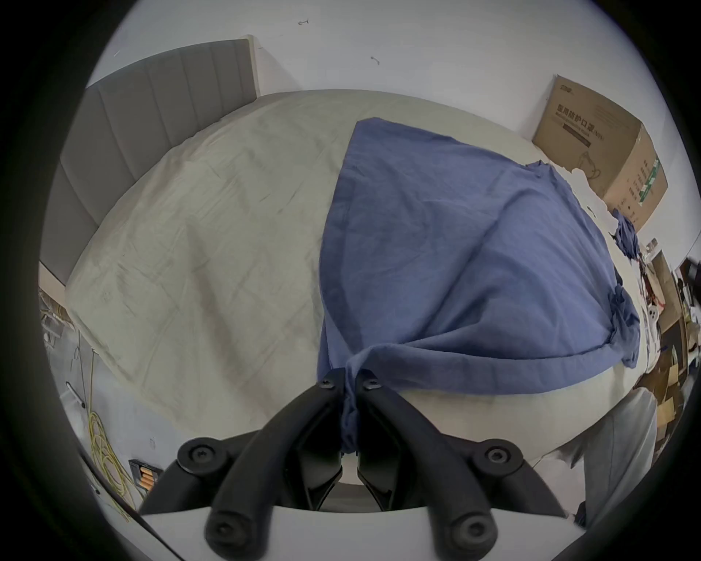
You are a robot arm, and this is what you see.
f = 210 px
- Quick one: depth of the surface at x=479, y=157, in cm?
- 32.8 cm.
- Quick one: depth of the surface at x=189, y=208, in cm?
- 21.2 cm.
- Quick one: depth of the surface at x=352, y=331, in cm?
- 14.2 cm.
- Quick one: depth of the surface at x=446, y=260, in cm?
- 17.6 cm.
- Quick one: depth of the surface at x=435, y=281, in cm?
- 16.4 cm.
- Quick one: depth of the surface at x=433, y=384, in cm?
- 12.3 cm.
